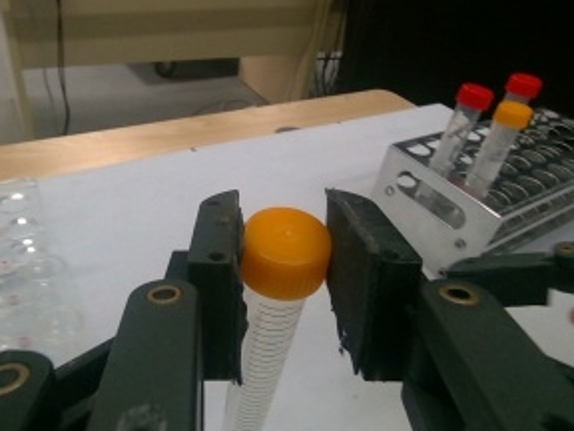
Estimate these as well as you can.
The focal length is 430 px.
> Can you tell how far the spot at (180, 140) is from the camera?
48.6 centimetres.
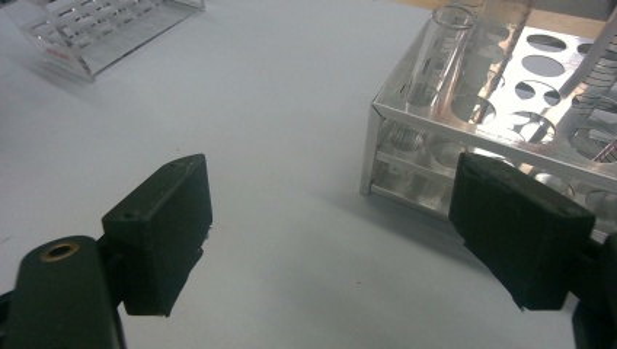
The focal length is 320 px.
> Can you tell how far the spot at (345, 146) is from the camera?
22.6 centimetres.
